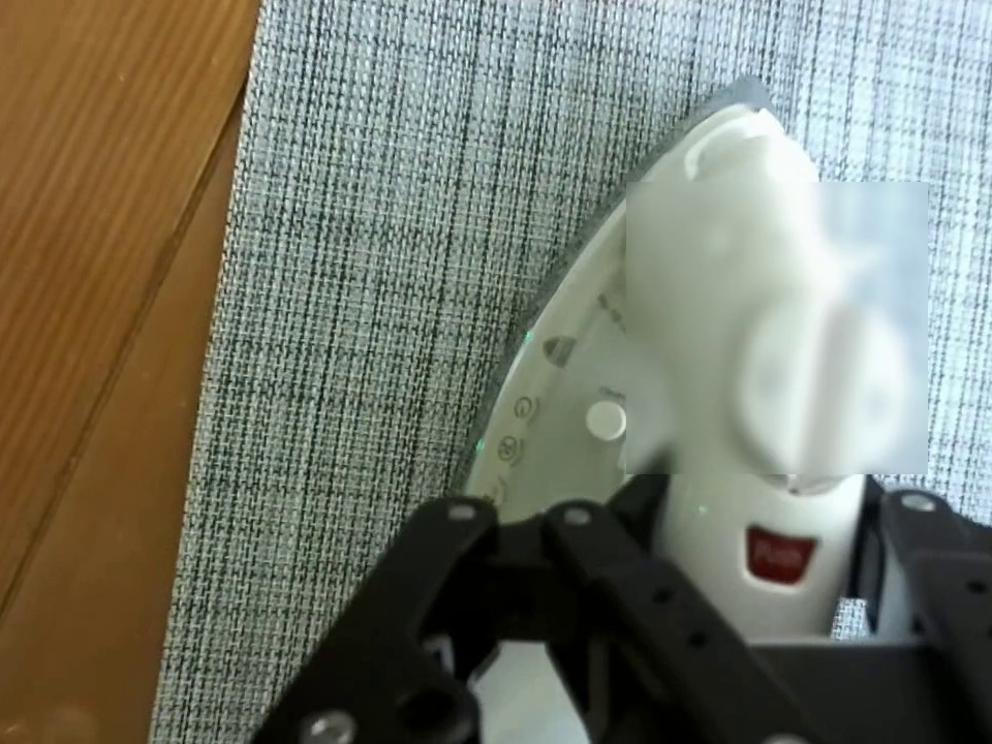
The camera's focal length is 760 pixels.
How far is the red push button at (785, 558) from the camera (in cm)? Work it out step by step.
Actual size ≈ 1.1 cm
Endpoints: (746, 550), (808, 563)
Size in the image = √((808 − 746)² + (563 − 550)²) = 63 px
Depth = focal length × actual size ÷ size in the image = 760 × 1.1 ÷ 63 = 13.3 cm
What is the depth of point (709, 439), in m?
0.133
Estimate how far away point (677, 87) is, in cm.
24.2
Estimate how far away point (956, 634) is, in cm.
8.9
